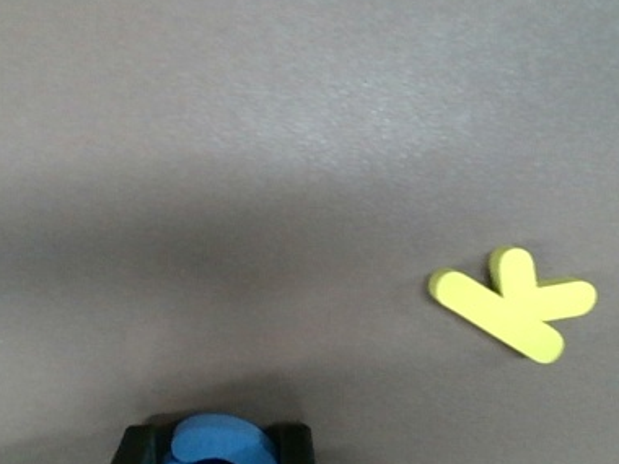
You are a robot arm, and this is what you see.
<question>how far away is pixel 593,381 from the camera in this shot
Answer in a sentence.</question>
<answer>Along the camera's viewing axis, pixel 593,381 is 0.159 m out.</answer>
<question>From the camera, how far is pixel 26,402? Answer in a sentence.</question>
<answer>Relative to the camera, pixel 26,402 sits at a depth of 0.151 m.</answer>
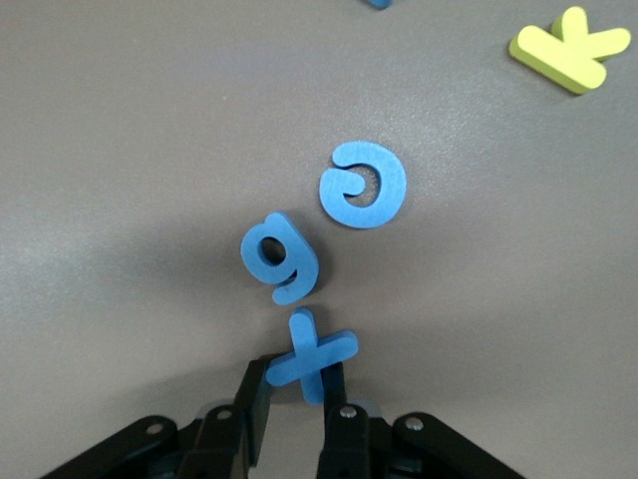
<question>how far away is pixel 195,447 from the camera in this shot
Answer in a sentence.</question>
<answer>Along the camera's viewing axis, pixel 195,447 is 0.096 m out.</answer>
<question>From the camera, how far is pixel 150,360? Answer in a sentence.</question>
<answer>Relative to the camera, pixel 150,360 sits at a depth of 0.158 m.</answer>
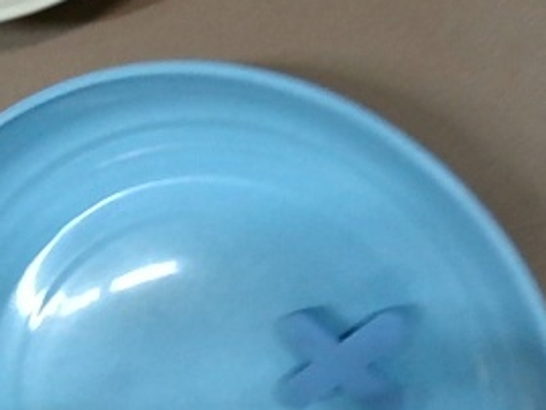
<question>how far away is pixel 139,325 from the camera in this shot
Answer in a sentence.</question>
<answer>Along the camera's viewing axis, pixel 139,325 is 0.229 m out.</answer>
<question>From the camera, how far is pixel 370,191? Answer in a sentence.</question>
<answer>Relative to the camera, pixel 370,191 sits at a depth of 0.203 m.</answer>
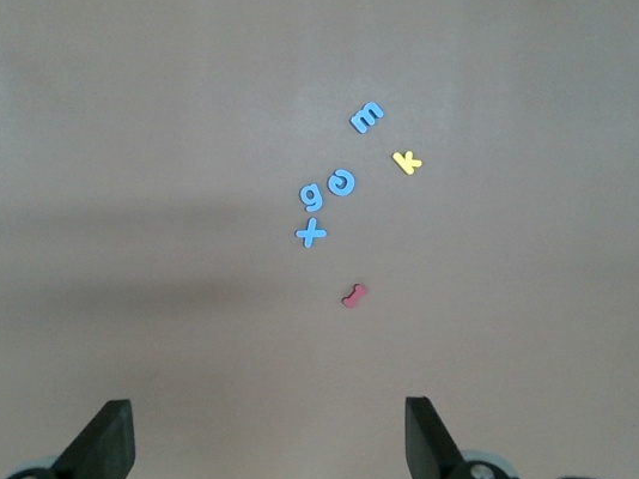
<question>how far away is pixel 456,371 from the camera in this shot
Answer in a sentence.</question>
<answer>Along the camera's viewing axis, pixel 456,371 is 0.643 m out.</answer>
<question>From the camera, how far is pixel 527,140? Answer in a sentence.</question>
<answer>Relative to the camera, pixel 527,140 sits at a depth of 0.596 m.</answer>
